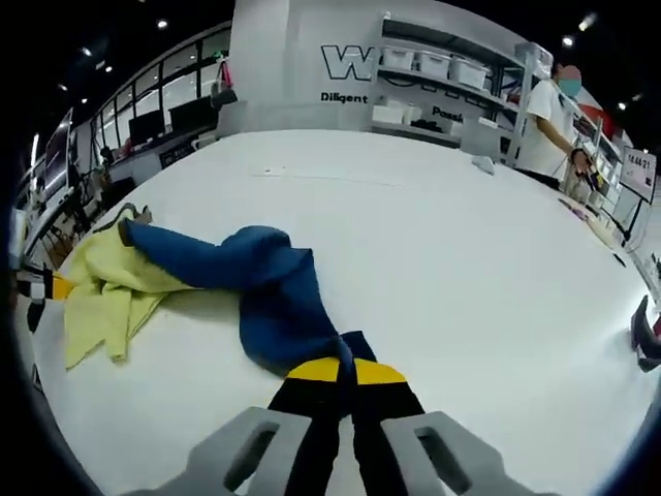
[request] Point (351, 215) — depth?
[reply] Its depth is about 28.4 centimetres.
[request] Give the depth of point (484, 410) relative to the camera.
[reply] That's 10.5 centimetres.
[request] what is distance of point (209, 276) to the camera
[reply] It's 15.6 centimetres away.
[request] What is the depth separation between point (441, 306) and point (503, 136), the farther of the two?
[reply] 132.5 centimetres.
[request] Which is nearer to us in this shot, point (364, 122) or point (191, 301)?
[reply] That would be point (191, 301).
